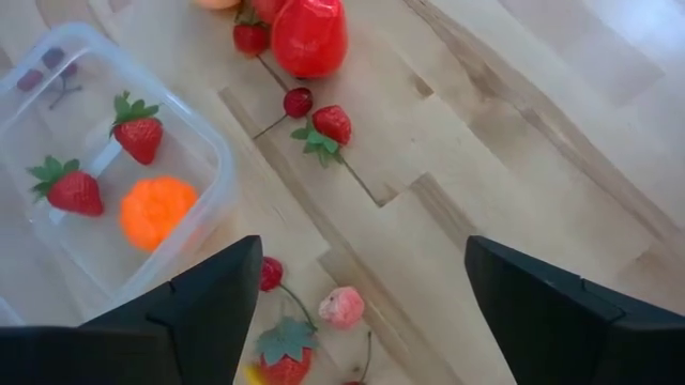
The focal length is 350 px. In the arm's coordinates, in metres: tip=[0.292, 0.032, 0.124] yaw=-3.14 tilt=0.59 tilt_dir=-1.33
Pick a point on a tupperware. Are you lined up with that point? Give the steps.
Tupperware: at (219, 175)
Going straight down, the gripper lands at: (387, 259)
Gap right in the image ≈ -0.089 m
Gap up in the image ≈ 0.044 m
Image right, in the arm's axes = (cos(yaw), sin(yaw)) = (cos(-3.14), sin(-3.14)) = (-1.000, -0.002)
Image up, in the arm's axes = (-sin(yaw), cos(yaw)) = (0.002, -1.000)
Move = gap right · image right + gap up · image up = -0.089 · (-1.000, -0.002) + 0.044 · (0.002, -1.000) = (0.089, -0.044) m
Goal = tip + move = (0.292, 0.032) + (0.089, -0.044) = (0.381, -0.012) m
Distance to move = √(0.089² + (-0.044)²) = 0.099 m
Lined up (within 0.02 m)? 0.099 ≥ 0.02, so no
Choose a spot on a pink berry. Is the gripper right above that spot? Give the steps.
Pink berry: at (343, 306)
Going straight down, the gripper lands at: (387, 259)
Gap right in the image ≈ -0.027 m
Gap up in the image ≈ -0.029 m
Image right, in the arm's axes = (cos(yaw), sin(yaw)) = (cos(-3.14), sin(-3.14)) = (-1.000, -0.002)
Image up, in the arm's axes = (-sin(yaw), cos(yaw)) = (0.002, -1.000)
Move = gap right · image right + gap up · image up = -0.027 · (-1.000, -0.002) + (-0.029) · (0.002, -1.000) = (0.027, 0.029) m
Goal = tip + move = (0.292, 0.032) + (0.027, 0.029) = (0.319, 0.061) m
Distance to move = √(0.027² + 0.029²) = 0.040 m
Lined up (within 0.02 m)? 0.040 ≥ 0.02, so no
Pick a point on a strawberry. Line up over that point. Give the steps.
Strawberry: at (285, 353)
Going straight down, the gripper lands at: (387, 259)
Gap right in the image ≈ -0.060 m
Gap up in the image ≈ -0.056 m
Image right, in the arm's axes = (cos(yaw), sin(yaw)) = (cos(-3.14), sin(-3.14)) = (-1.000, -0.002)
Image up, in the arm's axes = (-sin(yaw), cos(yaw)) = (0.002, -1.000)
Move = gap right · image right + gap up · image up = -0.060 · (-1.000, -0.002) + (-0.056) · (0.002, -1.000) = (0.060, 0.056) m
Goal = tip + move = (0.292, 0.032) + (0.060, 0.056) = (0.352, 0.088) m
Distance to move = √(0.060² + 0.056²) = 0.082 m
Lined up before moving (within 0.02 m)? 0.082 ≥ 0.02, so no
